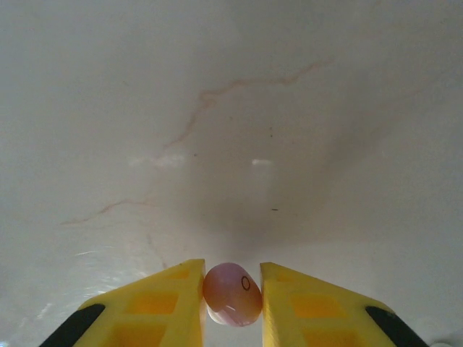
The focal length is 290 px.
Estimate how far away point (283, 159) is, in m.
0.08
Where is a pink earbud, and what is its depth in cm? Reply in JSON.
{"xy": [233, 293], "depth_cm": 8.7}
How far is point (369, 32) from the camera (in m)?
0.06
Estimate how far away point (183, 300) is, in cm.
6.6
